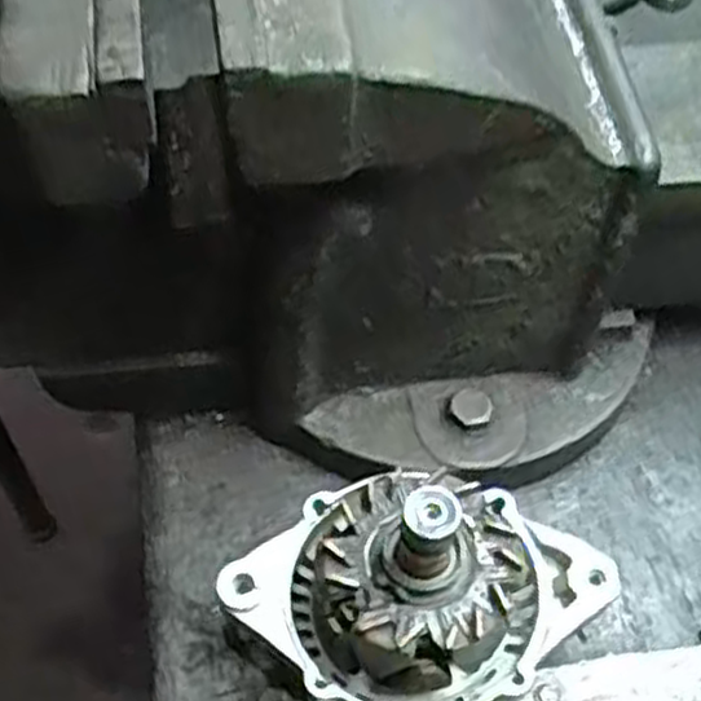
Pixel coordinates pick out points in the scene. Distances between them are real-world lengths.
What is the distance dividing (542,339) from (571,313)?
0.075 ft

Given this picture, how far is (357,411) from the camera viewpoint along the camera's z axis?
553mm

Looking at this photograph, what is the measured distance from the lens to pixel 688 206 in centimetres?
50.1

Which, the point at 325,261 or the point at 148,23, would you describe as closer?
the point at 325,261

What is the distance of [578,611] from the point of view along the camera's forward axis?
45.4 centimetres

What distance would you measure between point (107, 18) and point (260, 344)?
203 mm

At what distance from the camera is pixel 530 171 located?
445 mm

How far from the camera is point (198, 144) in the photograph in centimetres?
50.6

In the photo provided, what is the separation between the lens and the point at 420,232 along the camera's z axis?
0.463 metres

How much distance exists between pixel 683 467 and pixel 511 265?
0.183m

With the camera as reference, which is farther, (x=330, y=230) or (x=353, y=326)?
(x=353, y=326)

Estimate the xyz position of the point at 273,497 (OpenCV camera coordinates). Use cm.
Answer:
(-4.3, 8.3, 55.7)

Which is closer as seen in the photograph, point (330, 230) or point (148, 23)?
point (330, 230)

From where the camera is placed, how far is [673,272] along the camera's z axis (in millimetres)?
551

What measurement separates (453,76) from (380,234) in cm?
9.4

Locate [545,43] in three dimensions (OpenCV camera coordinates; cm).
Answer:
(8.6, -13.3, 47.2)

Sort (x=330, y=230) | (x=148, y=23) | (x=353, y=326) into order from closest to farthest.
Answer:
(x=330, y=230) < (x=353, y=326) < (x=148, y=23)

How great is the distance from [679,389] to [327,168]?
1.056 feet

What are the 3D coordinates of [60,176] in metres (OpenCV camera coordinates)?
(-0.108, -0.063, 0.388)

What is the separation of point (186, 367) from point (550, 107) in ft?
0.799

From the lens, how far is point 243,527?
21.46 inches

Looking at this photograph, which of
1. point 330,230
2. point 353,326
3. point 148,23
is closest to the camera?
point 330,230

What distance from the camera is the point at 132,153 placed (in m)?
0.374
